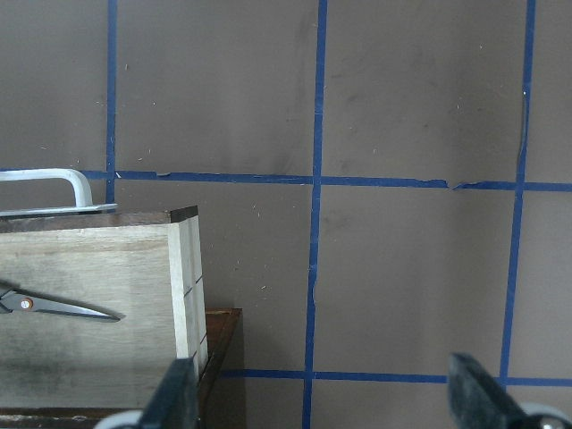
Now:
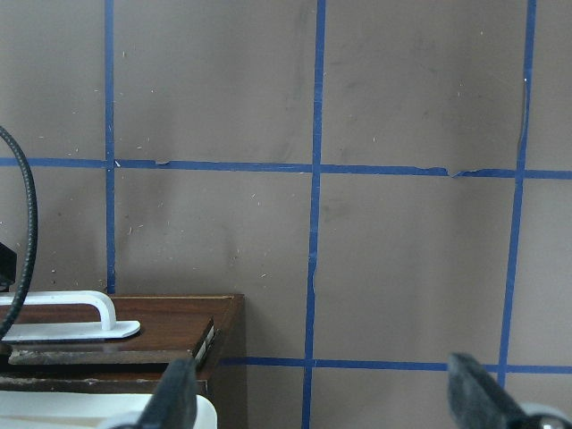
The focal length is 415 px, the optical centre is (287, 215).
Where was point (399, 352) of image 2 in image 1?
[400, 365]
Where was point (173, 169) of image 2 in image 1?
[174, 180]
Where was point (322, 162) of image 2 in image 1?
[322, 174]
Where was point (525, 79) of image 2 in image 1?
[524, 93]
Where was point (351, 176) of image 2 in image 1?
[352, 188]
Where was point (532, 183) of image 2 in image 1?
[532, 196]
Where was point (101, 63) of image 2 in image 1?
[103, 75]
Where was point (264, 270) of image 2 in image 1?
[265, 282]
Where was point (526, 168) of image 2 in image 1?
[526, 180]
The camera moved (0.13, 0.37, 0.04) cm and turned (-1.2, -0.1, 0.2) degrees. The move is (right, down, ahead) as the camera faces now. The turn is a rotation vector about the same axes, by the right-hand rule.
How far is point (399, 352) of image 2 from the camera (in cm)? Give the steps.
Match in image 1: (400, 365)
Lens distortion: small
Without the rotation = (400, 365) rotated by (1.2, 0.1, -0.2) degrees = (400, 355)
Disparity in y = 355 - 352 = 3 px, too small to triangulate
Estimated depth ≈ 50.8 cm
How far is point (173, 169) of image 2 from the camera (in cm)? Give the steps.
Match in image 1: (174, 180)
Lens distortion: small
Without the rotation = (174, 180) rotated by (1.2, 0.1, -0.2) degrees = (174, 172)
Disparity in y = 172 - 169 = 3 px, too small to triangulate
Estimated depth ≈ 49.0 cm
